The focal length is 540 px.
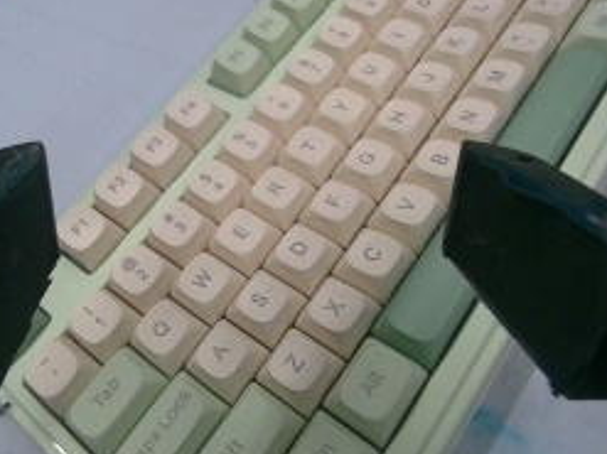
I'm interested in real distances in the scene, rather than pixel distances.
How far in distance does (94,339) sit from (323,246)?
0.237ft

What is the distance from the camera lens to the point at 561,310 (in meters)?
0.084

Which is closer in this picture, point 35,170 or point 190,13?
point 35,170

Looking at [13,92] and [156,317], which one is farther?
[13,92]

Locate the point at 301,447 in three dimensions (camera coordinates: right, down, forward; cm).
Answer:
(-0.1, 5.4, 13.3)

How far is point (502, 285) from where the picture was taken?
0.094m

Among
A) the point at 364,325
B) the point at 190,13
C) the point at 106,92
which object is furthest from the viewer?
the point at 190,13

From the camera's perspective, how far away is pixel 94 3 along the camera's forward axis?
304mm

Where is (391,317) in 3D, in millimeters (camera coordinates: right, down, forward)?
(23, 24, 146)

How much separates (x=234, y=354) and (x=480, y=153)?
8.4cm

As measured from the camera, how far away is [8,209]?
0.079 metres

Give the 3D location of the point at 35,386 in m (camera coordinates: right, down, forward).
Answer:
(-0.077, 0.046, 0.145)

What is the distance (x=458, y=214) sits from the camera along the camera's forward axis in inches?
4.06

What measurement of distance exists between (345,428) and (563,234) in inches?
3.07

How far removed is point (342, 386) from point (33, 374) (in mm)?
88

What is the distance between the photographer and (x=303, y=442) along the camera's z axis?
0.134 metres

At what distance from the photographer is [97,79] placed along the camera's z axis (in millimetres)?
266

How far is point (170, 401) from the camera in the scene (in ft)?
0.465

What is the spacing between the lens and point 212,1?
28.2 centimetres

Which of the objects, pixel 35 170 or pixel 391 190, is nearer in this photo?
pixel 35 170

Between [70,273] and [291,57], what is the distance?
0.114 m

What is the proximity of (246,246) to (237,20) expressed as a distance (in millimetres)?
156

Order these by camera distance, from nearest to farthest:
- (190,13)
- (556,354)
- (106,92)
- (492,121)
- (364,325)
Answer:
(556,354) < (364,325) < (492,121) < (106,92) < (190,13)
